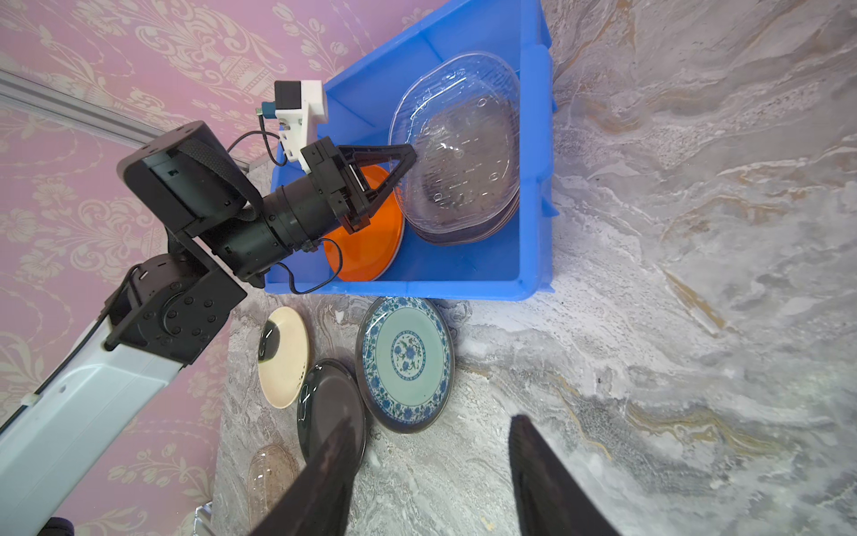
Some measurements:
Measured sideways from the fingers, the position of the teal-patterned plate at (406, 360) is 2.9 centimeters to the left.
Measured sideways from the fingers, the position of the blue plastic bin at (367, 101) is 8.1 centimeters to the left.
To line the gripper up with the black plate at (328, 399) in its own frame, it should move 14.5 centimeters to the left and 26.5 centimeters down.
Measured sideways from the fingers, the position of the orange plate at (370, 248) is 8.1 centimeters to the left.
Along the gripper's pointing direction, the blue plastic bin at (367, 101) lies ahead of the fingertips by 36.5 centimeters.
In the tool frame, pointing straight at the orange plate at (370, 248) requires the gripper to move down.
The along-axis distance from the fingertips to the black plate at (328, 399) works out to 23.9 centimeters.
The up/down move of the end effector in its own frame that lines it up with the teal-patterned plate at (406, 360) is 17.4 centimeters down.
